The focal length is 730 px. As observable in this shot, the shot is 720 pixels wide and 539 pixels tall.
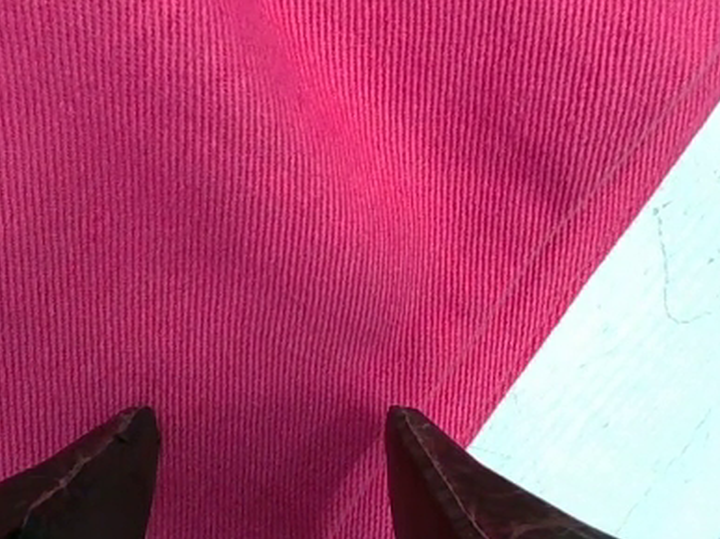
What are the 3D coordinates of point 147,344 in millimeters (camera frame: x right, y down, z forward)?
(-42, 15, 142)

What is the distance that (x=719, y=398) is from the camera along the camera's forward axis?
205 millimetres

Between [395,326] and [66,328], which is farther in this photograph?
[395,326]

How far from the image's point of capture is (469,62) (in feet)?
0.473

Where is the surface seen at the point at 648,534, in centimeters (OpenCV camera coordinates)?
(8.1, 7.5, 20.7)

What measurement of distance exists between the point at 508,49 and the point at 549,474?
0.107 metres

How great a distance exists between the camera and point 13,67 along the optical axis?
0.397 ft

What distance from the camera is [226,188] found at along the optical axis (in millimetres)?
134

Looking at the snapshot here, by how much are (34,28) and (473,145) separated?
84mm

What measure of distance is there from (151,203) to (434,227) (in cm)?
5.8

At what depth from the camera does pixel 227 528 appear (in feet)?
0.511

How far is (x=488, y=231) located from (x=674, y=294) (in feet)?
0.208

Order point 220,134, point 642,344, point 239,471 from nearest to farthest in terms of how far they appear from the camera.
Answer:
point 220,134, point 239,471, point 642,344

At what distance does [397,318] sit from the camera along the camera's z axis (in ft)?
0.512

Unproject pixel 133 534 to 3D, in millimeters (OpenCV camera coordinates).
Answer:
(-42, 49, 127)

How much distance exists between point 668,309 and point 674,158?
0.040m

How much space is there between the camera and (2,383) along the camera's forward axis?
13.3 centimetres

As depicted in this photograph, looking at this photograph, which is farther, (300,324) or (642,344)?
(642,344)

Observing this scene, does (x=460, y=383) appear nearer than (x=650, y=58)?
No

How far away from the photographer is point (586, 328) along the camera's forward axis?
0.602 feet

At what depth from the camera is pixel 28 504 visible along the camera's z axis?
86mm

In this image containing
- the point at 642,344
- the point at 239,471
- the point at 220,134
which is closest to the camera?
the point at 220,134
